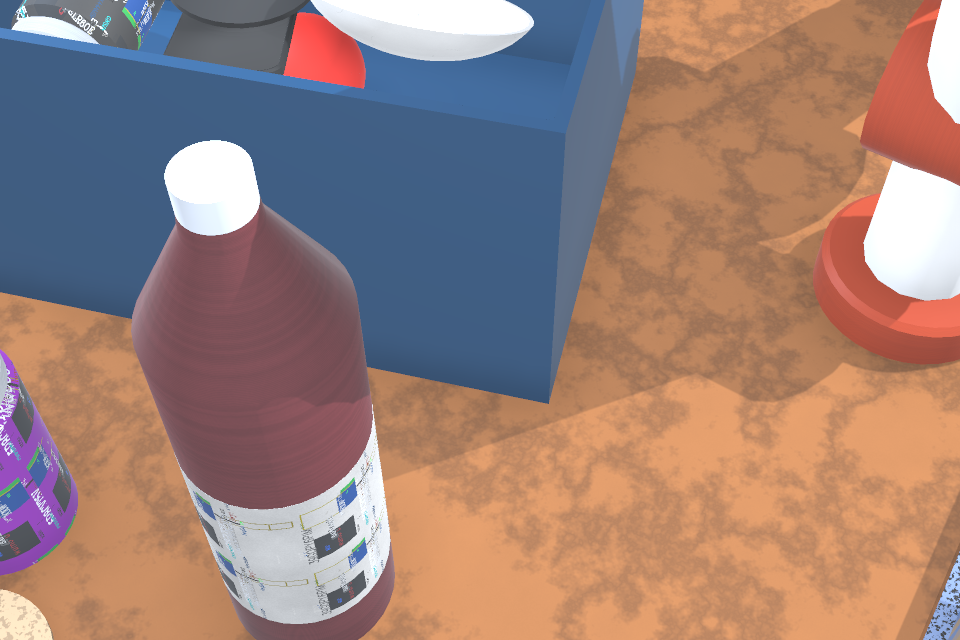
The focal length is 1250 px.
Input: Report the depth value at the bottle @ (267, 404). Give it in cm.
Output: around 46.4 cm
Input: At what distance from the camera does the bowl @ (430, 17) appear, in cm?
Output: around 85.2 cm
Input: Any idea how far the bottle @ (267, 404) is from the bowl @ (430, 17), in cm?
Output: around 45.7 cm
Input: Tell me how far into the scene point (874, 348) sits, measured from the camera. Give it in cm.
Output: around 75.2 cm
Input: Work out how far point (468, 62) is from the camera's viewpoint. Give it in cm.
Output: around 92.0 cm
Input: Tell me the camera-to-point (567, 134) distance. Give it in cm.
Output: around 57.3 cm
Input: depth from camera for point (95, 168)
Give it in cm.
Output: around 67.1 cm
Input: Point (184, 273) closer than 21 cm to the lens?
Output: no
